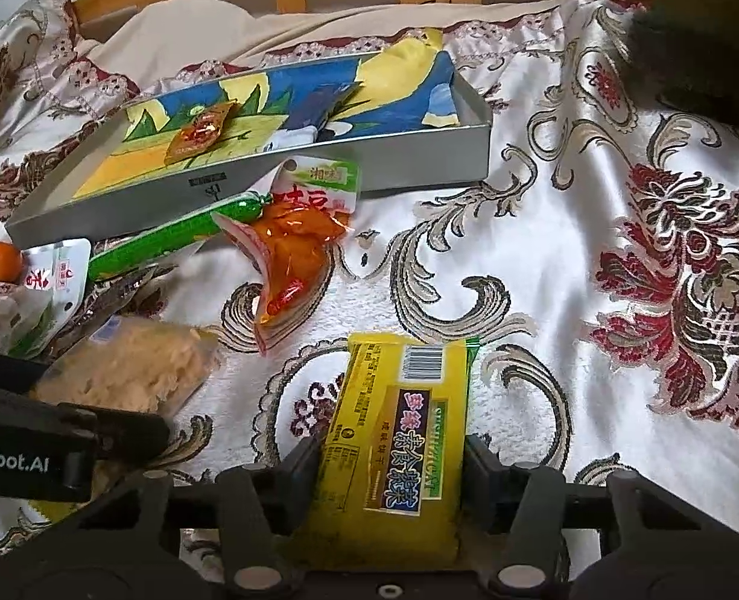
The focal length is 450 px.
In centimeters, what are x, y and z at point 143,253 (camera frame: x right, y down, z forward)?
(-13.5, -3.0, 24.6)

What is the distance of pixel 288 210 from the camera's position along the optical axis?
24.0 centimetres

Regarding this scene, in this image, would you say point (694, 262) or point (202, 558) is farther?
point (694, 262)

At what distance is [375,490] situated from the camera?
0.392 ft

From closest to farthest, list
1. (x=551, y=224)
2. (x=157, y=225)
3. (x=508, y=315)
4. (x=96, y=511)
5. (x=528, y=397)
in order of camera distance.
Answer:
(x=96, y=511), (x=528, y=397), (x=508, y=315), (x=551, y=224), (x=157, y=225)

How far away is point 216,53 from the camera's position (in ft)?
1.701

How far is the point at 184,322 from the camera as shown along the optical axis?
226mm

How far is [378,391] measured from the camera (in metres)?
0.152

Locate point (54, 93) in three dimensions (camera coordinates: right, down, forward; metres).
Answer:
(-0.428, -0.291, 0.455)

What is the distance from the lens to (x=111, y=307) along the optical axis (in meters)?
0.229

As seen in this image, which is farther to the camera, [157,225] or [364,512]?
[157,225]

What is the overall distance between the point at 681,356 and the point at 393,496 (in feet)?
0.483

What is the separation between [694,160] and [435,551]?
283 millimetres

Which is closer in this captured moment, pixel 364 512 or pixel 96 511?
pixel 96 511

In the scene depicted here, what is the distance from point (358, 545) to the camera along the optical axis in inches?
4.21

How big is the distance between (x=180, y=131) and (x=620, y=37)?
398mm

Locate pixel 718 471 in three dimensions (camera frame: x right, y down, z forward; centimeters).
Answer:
(13.3, 6.2, 12.4)

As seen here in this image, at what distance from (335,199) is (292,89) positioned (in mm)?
247

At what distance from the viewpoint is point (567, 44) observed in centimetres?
36.6

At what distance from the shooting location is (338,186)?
24.5 centimetres

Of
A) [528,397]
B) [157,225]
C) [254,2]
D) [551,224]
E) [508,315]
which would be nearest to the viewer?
[528,397]

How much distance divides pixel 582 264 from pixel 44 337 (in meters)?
0.314
